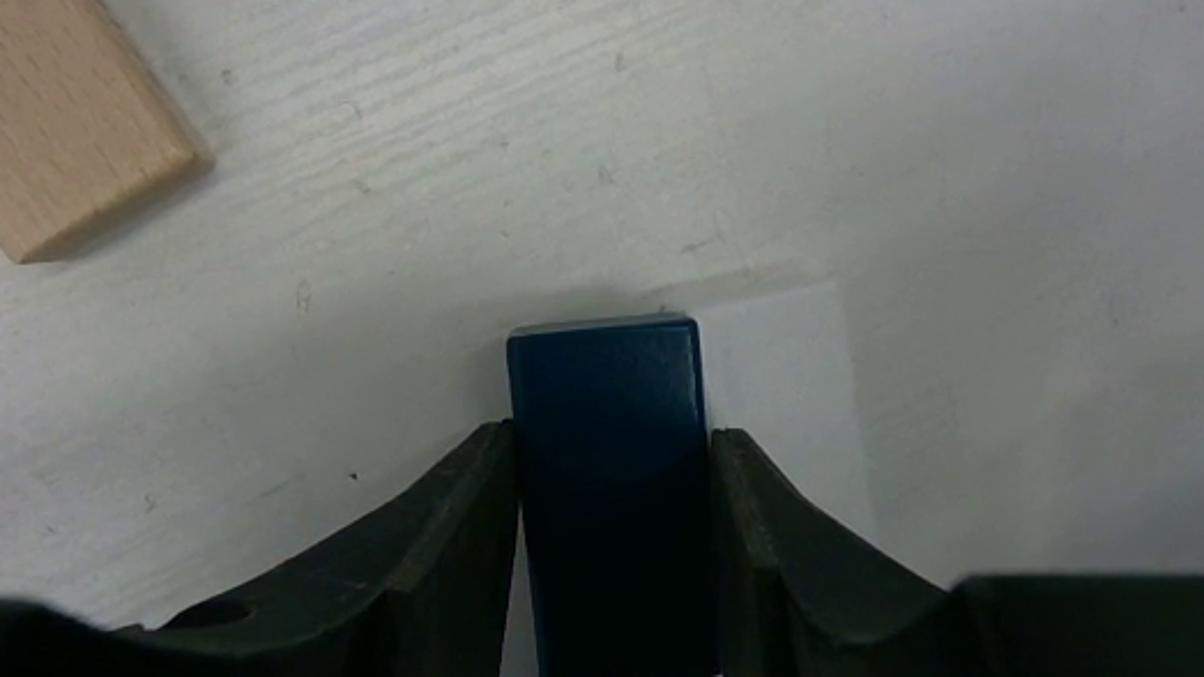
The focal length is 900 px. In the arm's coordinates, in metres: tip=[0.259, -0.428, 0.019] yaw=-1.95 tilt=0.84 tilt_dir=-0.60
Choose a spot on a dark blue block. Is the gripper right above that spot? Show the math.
Dark blue block: at (611, 521)
Spot straight below the gripper: (604, 491)
Error right in the image ≈ 0.000 m
Error up in the image ≈ -0.003 m
Image right, in the arm's axes = (cos(yaw), sin(yaw)) = (cos(-1.95), sin(-1.95)) = (-0.370, -0.929)
Image up, in the arm's axes = (-sin(yaw), cos(yaw)) = (0.929, -0.370)
Move = error right * image right + error up * image up = 0.000 * (-0.370, -0.929) + (-0.003) * (0.929, -0.370) = (-0.003, 0.001) m
Goal = tip + move = (0.259, -0.428) + (-0.003, 0.001) = (0.256, -0.427) m
Length of the move = sqrt((-0.003)^2 + 0.001^2) = 0.003 m
Lined up (within 0.02 m)? 0.003 < 0.02, so yes
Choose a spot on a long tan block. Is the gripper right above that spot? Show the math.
Long tan block: at (31, 61)
Spot straight below the gripper: (604, 491)
Error right in the image ≈ -0.082 m
Error up in the image ≈ 0.064 m
Image right, in the arm's axes = (cos(yaw), sin(yaw)) = (cos(-1.95), sin(-1.95)) = (-0.370, -0.929)
Image up, in the arm's axes = (-sin(yaw), cos(yaw)) = (0.929, -0.370)
Move = error right * image right + error up * image up = -0.082 * (-0.370, -0.929) + 0.064 * (0.929, -0.370) = (0.090, 0.052) m
Goal = tip + move = (0.259, -0.428) + (0.090, 0.052) = (0.349, -0.376) m
Length of the move = sqrt(0.090^2 + 0.052^2) = 0.104 m
Lined up (within 0.02 m)? 0.104 >= 0.02, so no
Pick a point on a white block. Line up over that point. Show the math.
White block: at (799, 388)
Spot straight below the gripper: (604, 491)
Error right in the image ≈ 0.043 m
Error up in the image ≈ 0.015 m
Image right, in the arm's axes = (cos(yaw), sin(yaw)) = (cos(-1.95), sin(-1.95)) = (-0.370, -0.929)
Image up, in the arm's axes = (-sin(yaw), cos(yaw)) = (0.929, -0.370)
Move = error right * image right + error up * image up = 0.043 * (-0.370, -0.929) + 0.015 * (0.929, -0.370) = (-0.002, -0.045) m
Goal = tip + move = (0.259, -0.428) + (-0.002, -0.045) = (0.257, -0.473) m
Length of the move = sqrt((-0.002)^2 + (-0.045)^2) = 0.045 m
Lined up before moving (within 0.02 m)? 0.045 >= 0.02, so no
